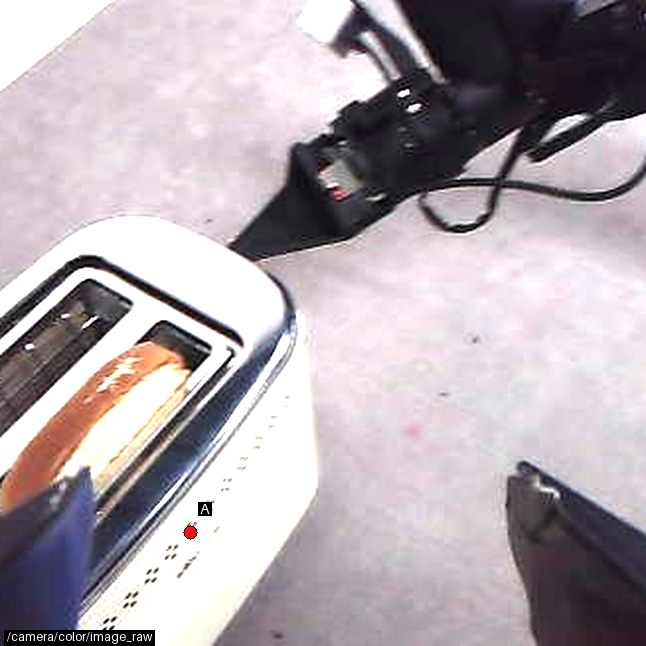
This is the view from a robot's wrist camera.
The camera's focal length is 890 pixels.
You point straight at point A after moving 51mm left and 168mm down.
